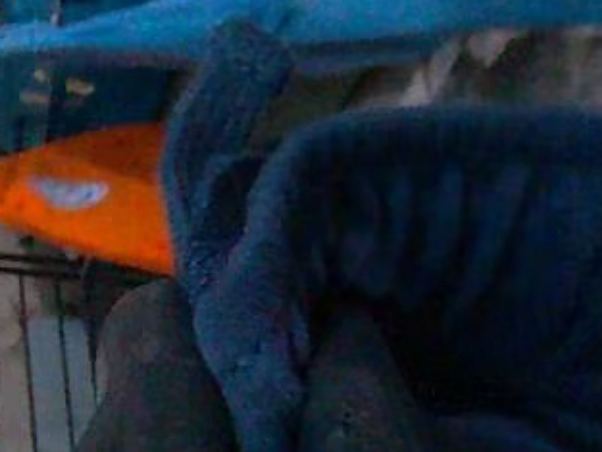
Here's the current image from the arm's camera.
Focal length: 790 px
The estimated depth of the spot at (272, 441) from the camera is 66 millimeters.
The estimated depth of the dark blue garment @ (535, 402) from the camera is 114 millimeters.
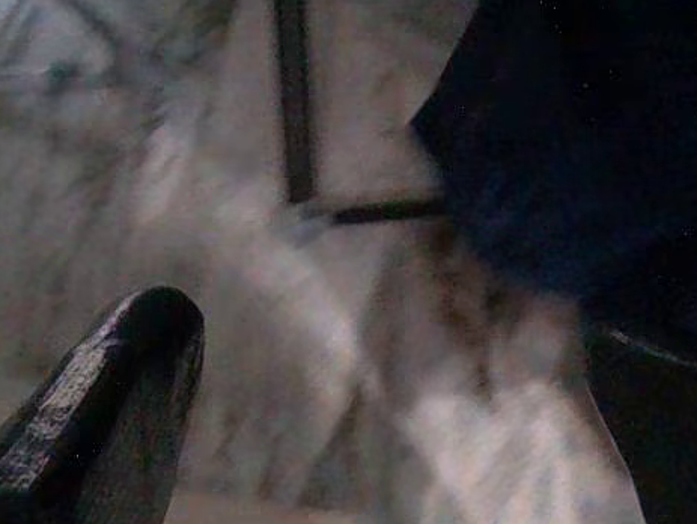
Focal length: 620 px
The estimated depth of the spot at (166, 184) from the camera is 860 millimeters.
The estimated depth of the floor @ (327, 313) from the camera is 779 millimeters.
